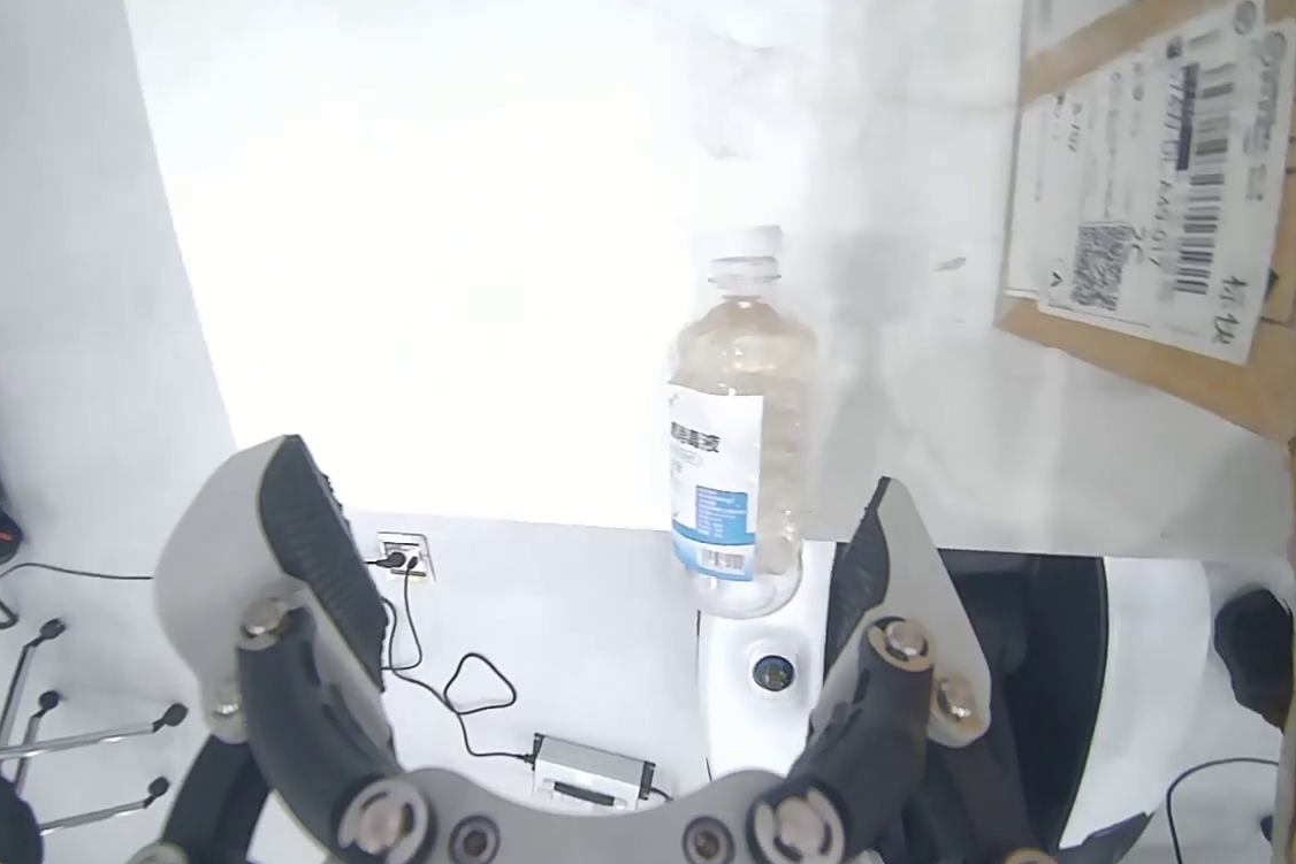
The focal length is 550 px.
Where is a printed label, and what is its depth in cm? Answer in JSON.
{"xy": [715, 432], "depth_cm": 23.7}
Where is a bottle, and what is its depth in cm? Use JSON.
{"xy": [746, 364], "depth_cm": 25.2}
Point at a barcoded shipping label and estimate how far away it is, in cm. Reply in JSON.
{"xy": [1150, 178], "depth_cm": 14.3}
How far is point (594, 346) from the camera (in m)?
0.300
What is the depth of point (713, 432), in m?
0.237
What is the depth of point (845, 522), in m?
0.306
